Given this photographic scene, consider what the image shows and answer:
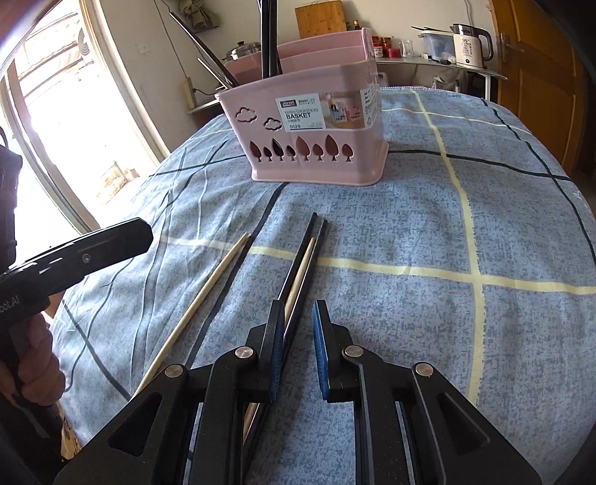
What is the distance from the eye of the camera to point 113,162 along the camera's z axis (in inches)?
106.46

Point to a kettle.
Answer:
(471, 46)

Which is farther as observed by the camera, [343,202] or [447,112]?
[447,112]

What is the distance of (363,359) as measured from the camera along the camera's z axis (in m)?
0.072

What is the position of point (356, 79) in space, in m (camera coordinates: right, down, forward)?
(0.042, -0.121, 0.125)

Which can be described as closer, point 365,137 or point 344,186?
point 365,137

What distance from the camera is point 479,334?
0.091 metres

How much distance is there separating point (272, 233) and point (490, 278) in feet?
0.540

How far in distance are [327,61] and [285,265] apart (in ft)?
0.592

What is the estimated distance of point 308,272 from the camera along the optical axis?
0.151 meters

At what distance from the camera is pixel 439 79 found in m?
0.809

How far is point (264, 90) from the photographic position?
0.511 feet

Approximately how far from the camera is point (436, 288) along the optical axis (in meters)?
0.116

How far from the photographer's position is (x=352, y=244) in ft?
0.510

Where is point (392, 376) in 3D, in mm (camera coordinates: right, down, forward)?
(34, 44, 66)

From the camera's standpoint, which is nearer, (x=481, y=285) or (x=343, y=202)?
(x=481, y=285)

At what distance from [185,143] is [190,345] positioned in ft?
1.686
